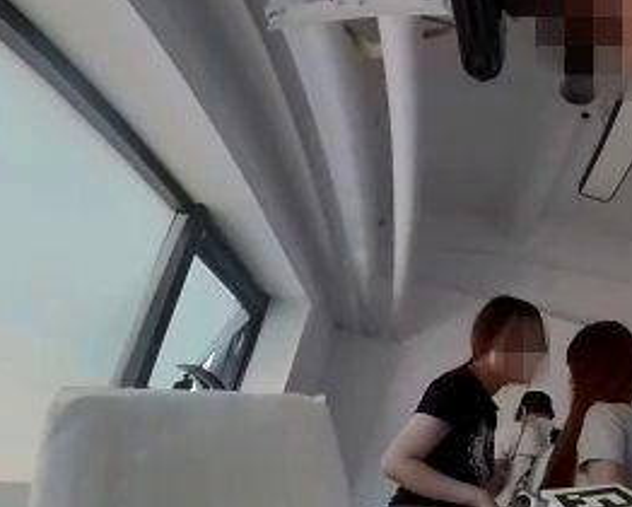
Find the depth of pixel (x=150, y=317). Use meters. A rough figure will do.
1.2 metres
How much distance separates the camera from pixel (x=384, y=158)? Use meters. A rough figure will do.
1.7 metres
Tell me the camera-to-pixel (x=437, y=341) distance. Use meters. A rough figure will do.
2.8 metres
